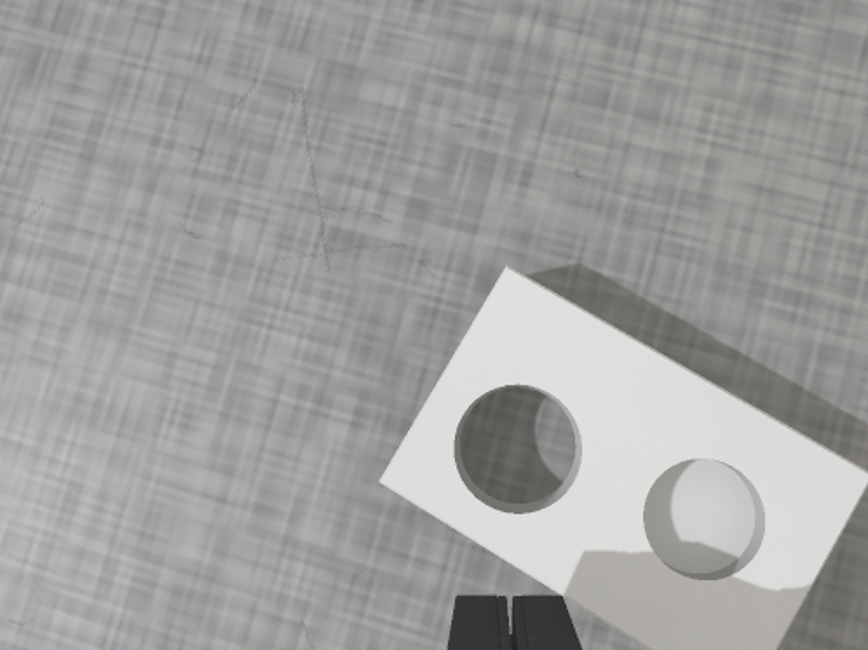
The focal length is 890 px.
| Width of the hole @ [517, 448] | 1 inch |
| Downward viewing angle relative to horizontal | 82° |
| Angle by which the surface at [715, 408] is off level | 0° |
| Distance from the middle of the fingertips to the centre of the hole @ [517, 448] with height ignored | 1 inch |
